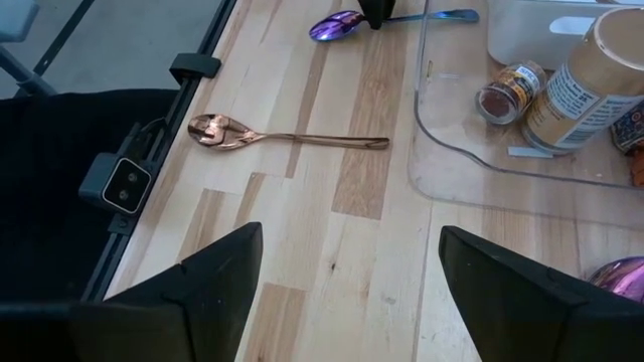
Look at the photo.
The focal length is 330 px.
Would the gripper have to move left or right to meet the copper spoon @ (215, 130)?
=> left
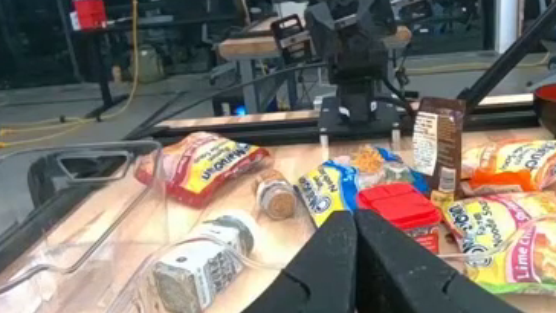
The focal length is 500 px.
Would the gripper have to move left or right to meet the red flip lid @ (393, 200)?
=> right
